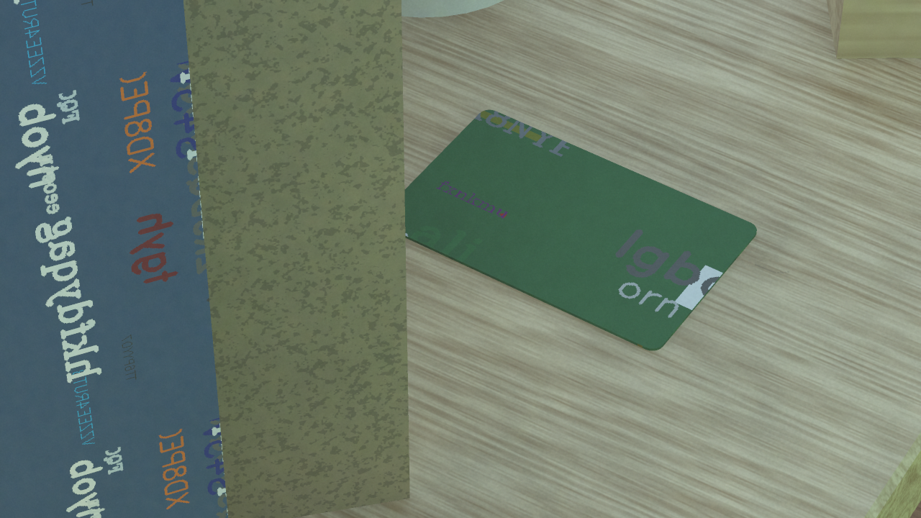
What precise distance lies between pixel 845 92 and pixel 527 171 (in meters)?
0.094

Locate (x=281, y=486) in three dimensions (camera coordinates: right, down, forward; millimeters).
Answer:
(-42, 53, 669)

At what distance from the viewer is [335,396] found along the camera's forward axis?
2.137 feet

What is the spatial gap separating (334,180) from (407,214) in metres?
0.147

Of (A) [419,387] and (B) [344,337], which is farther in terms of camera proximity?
(A) [419,387]

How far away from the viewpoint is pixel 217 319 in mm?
626

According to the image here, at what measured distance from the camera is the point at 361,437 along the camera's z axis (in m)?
0.663

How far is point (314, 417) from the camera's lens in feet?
2.148

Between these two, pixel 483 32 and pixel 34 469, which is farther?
pixel 483 32

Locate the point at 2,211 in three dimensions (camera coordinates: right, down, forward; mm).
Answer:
(-76, -8, 471)

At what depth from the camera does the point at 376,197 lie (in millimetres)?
610

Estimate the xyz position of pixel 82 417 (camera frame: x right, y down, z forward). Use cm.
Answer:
(-6.8, 2.8, 51.1)

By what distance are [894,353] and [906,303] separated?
0.018m

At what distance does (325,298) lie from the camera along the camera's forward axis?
0.629m

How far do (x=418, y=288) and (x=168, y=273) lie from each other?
9.45 inches

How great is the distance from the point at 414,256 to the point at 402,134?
143 millimetres

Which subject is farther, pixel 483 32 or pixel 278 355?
pixel 483 32

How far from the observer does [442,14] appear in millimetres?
808

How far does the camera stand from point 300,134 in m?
0.593

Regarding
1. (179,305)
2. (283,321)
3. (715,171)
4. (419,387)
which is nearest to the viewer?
(179,305)

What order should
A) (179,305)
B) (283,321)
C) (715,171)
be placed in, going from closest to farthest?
(179,305) → (283,321) → (715,171)

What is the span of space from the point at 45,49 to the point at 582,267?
0.994 feet

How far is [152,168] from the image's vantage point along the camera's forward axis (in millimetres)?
478
